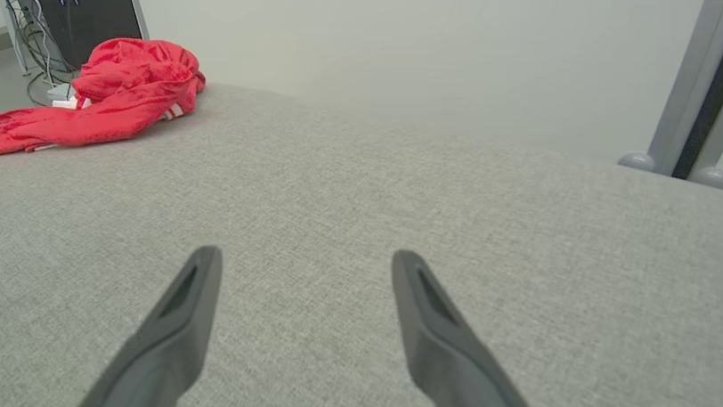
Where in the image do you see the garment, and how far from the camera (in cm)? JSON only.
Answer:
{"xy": [100, 104], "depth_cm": 37.7}

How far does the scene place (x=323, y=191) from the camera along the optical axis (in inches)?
11.05

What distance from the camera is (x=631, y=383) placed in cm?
16.4

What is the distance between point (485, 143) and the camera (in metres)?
0.357

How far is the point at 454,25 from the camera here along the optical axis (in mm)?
617

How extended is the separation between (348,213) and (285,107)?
0.217m

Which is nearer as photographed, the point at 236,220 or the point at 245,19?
the point at 236,220

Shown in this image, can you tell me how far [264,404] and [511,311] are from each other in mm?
112

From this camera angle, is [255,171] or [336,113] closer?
[255,171]

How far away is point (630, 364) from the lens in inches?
6.70

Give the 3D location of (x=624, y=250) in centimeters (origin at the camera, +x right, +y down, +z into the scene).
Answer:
(13.1, 2.4, 23.0)

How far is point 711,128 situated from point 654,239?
0.385 m

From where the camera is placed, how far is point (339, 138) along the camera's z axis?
1.175ft

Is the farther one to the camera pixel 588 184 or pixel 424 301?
pixel 588 184

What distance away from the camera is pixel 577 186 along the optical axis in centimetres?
28.9

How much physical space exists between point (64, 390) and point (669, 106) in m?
0.627

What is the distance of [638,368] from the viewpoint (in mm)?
169

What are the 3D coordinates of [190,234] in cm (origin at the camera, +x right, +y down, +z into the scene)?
(-10.0, 1.8, 24.3)
